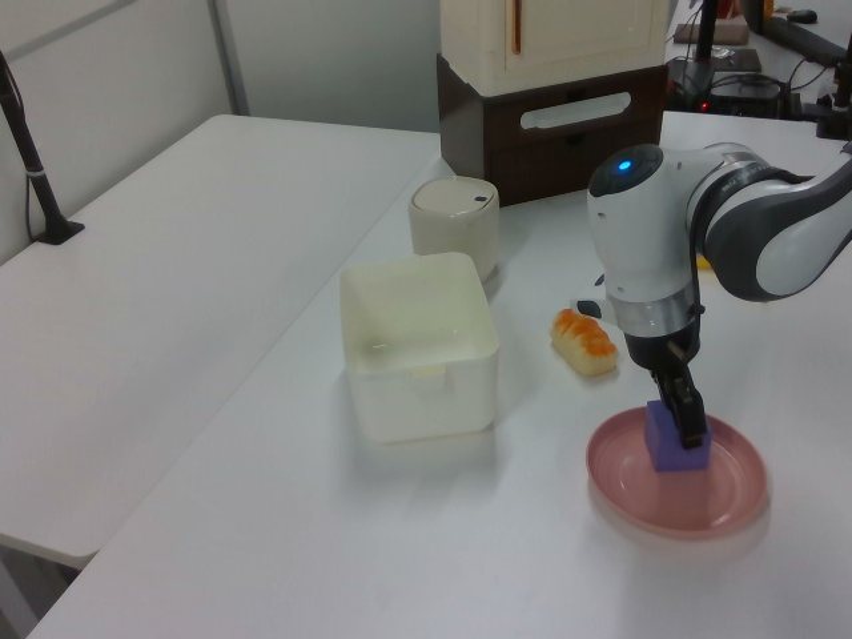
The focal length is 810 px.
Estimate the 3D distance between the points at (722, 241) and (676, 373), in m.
0.198
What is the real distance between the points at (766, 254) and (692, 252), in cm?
12.3
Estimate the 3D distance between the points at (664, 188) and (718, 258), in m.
0.079
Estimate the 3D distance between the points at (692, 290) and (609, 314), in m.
0.087
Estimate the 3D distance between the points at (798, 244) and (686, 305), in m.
0.149
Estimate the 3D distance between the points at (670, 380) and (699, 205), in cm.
20.5
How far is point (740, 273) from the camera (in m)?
0.687
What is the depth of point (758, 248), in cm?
67.0
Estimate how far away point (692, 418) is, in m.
0.849
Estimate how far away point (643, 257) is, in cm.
75.2
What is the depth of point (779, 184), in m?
0.700
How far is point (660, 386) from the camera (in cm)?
88.0
